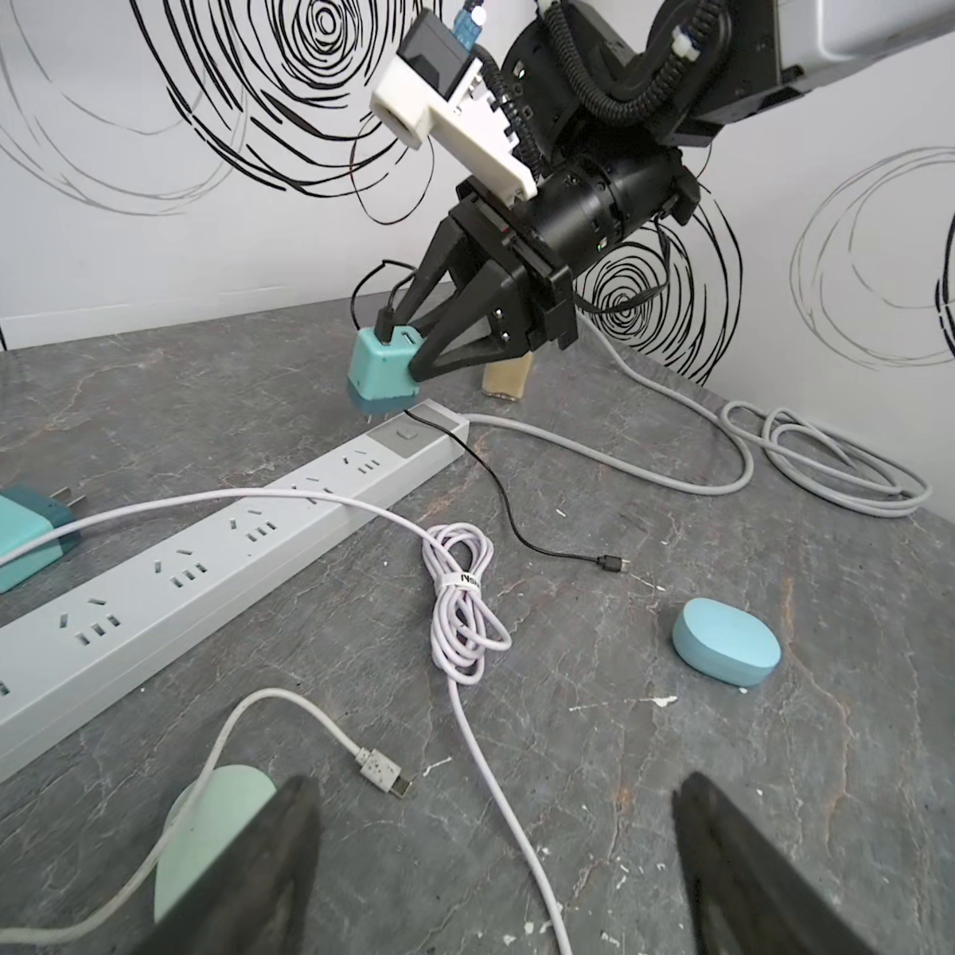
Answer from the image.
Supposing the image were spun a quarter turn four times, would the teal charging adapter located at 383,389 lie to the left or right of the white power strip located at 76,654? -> Right.
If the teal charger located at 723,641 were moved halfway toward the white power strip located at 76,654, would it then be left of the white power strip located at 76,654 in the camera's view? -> No.
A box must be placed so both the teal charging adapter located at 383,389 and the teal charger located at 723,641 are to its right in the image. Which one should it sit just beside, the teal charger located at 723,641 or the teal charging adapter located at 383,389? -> The teal charging adapter.
